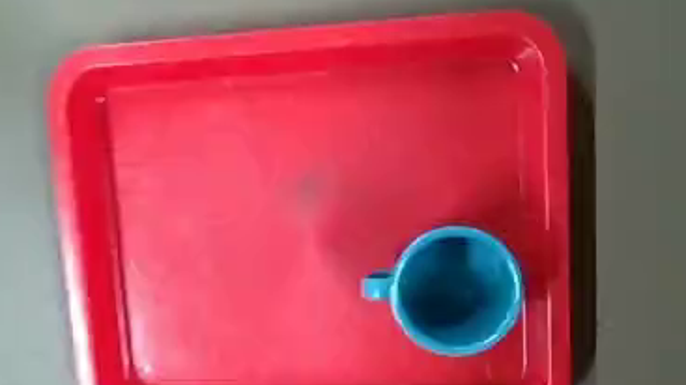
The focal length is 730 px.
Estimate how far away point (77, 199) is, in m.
0.490
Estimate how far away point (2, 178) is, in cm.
52.2
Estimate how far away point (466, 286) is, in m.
0.487
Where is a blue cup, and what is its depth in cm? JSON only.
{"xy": [458, 292], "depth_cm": 48.8}
